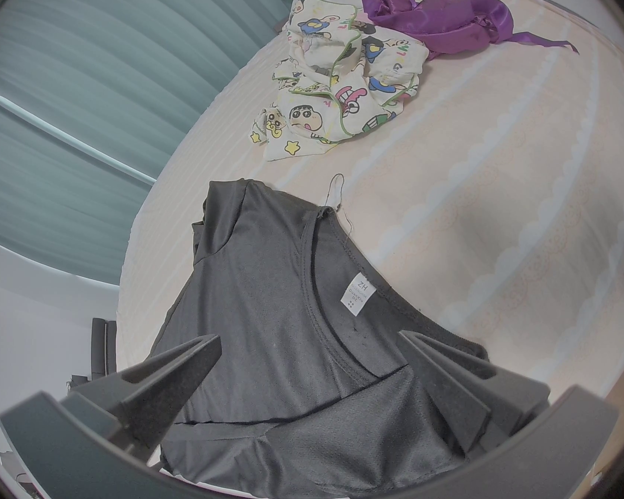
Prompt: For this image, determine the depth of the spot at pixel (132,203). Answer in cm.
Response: 120.5 centimetres

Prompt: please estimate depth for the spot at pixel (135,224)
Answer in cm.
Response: 98.8 centimetres

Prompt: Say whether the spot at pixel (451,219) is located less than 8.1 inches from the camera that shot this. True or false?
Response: True

